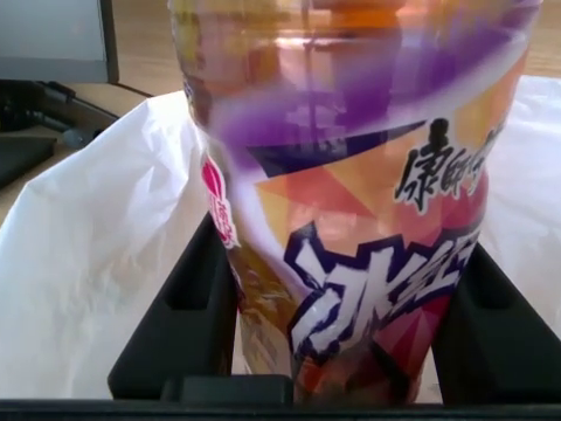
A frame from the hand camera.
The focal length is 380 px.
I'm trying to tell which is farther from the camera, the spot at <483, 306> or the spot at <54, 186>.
The spot at <54, 186>
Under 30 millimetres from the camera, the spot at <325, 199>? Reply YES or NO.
NO
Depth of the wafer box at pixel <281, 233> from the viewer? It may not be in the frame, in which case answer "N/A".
N/A
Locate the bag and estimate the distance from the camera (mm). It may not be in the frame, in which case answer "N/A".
<78, 259>, 116 millimetres
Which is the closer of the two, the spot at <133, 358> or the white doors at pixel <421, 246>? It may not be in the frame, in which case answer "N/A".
N/A
